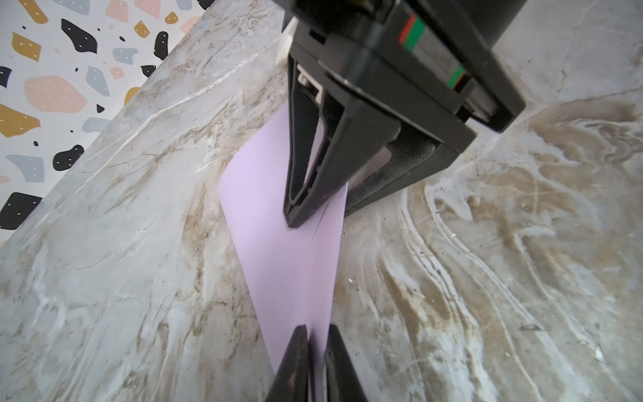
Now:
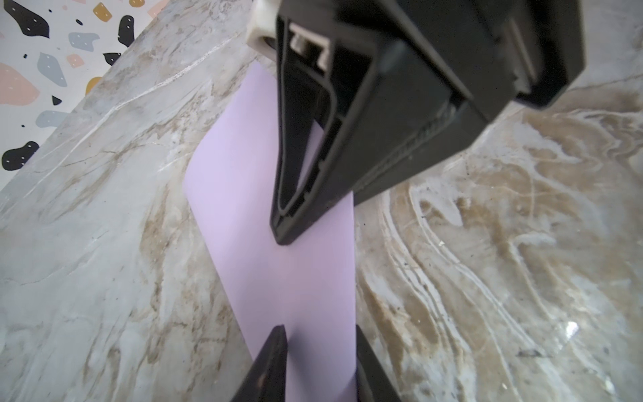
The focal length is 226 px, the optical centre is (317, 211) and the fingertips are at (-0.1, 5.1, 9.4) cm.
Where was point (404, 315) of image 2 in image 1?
[419, 295]
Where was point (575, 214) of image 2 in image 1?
[573, 210]
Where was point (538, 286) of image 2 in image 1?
[538, 272]
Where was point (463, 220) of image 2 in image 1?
[473, 215]
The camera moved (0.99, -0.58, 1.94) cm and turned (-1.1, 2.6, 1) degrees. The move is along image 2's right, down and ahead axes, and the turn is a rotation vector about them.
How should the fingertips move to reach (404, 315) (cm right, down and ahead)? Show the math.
In image 1: (419, 295)
Lens distortion: small
Corrected for the turn = (419, 295) rotated by (1.1, -2.6, -1) degrees = (408, 287)
Parallax in y = 287 - 315 = -28 px
Pixels from centre = 287 - 211 = 76 px
Depth = (focal length * move down - pixels from centre * move ahead) / parallax = (226 * (-0.58) - 76 * 1.94) / (-28) = (-131.08 - 147.44) / (-28) = -278.52 / (-28) = 9.9 cm
Right of the camera: about 3.8 cm
Down from the camera: about 4.3 cm
Offset = (right, down, depth) - fingertips = (3.8, 4.3, 9.9) - (-0.1, 5.1, 9.4) = (3.9, -0.8, 0.5) cm
Between the fingers? maybe
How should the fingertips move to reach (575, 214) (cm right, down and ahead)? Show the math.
In image 1: (573, 210)
Lens distortion: small
Corrected for the turn = (573, 210) rotated by (1.1, -2.6, -1) degrees = (551, 202)
Parallax in x = 551 - 575 = -24 px
Pixels from centre = 551 - 317 = 234 px
Depth = (focal length * move right - pixels from centre * move ahead) / parallax = (226 * 0.99 - 234 * 1.94) / (-24) = (223.74 - 453.96) / (-24) = -230.22 / (-24) = 9.6 cm
Right of the camera = (x - centre x) * depth / focal length = (575 - 317) * 9.6 / 226 = 11.0 cm
Down from the camera = (y - centre y) * depth / focal length = (214 - 211) * 9.6 / 226 = 0.1 cm
Offset = (right, down, depth) - fingertips = (11.0, 0.1, 9.6) - (-0.1, 5.1, 9.4) = (11.1, -5.0, 0.2) cm
Between the fingers? no
